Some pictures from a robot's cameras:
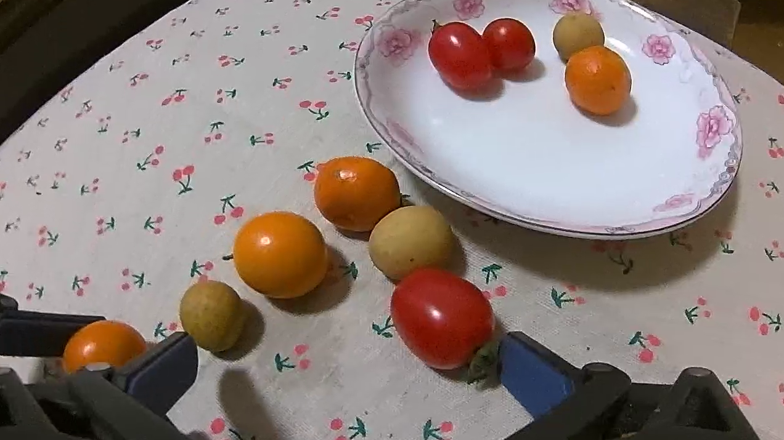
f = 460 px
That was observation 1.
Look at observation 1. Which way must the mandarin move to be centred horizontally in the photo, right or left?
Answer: left
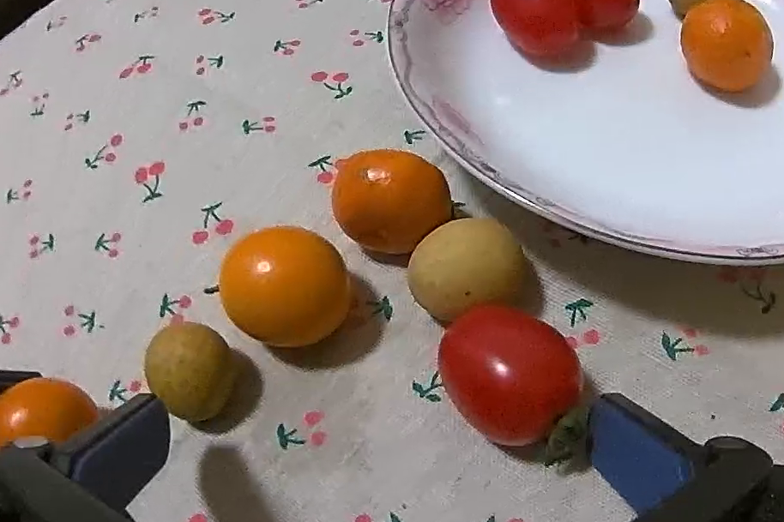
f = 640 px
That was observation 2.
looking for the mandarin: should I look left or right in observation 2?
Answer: right
